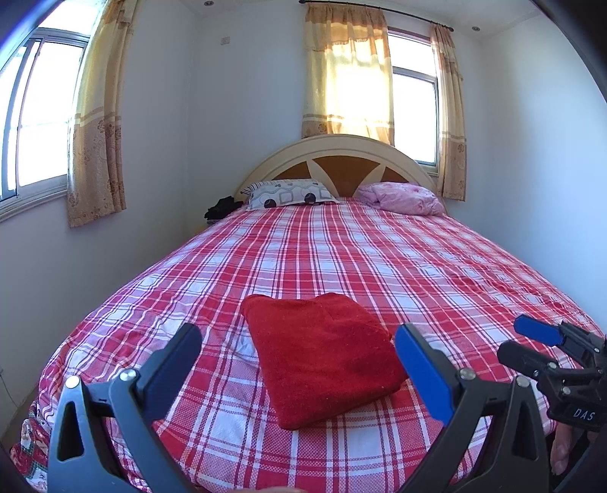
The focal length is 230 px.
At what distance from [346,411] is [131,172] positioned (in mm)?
1681

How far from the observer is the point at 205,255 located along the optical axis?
721mm

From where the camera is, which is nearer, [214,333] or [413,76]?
[214,333]

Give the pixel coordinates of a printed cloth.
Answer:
(25, 448)

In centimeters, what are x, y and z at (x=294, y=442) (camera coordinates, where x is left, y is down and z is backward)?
(0.2, 21.5, -20.8)

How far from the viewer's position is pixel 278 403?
0.23 meters

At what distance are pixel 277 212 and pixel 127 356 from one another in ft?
3.70

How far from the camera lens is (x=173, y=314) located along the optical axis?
0.42 metres

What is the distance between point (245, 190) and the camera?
164.9 centimetres

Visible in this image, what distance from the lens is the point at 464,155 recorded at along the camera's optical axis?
5.063ft

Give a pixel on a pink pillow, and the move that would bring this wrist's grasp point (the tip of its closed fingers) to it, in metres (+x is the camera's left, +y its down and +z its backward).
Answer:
[402,197], offset (-0.716, -0.440, -1.277)

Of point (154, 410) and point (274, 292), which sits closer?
point (154, 410)

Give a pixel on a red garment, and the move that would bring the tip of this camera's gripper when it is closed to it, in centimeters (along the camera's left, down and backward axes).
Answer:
[322, 356], offset (-3.5, 9.6, -15.6)

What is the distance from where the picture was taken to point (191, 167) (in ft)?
6.38

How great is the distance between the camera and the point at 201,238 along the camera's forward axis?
3.006 ft

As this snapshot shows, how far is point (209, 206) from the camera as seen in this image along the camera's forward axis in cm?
205.9

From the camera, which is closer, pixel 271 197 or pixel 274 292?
pixel 274 292

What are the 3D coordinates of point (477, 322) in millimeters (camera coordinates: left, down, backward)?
(-396, 140, -378)

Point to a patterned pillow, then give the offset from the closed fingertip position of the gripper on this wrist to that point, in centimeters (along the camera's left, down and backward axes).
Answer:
[287, 192], offset (5.4, -45.9, -134.0)

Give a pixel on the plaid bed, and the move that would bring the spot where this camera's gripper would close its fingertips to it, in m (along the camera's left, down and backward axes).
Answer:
[417, 265], offset (-0.383, -0.011, -0.534)

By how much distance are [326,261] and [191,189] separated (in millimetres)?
1868

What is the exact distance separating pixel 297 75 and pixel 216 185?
1.26m

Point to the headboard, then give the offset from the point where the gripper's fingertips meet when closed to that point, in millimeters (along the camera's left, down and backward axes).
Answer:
(333, 152), offset (-306, -905, -1624)
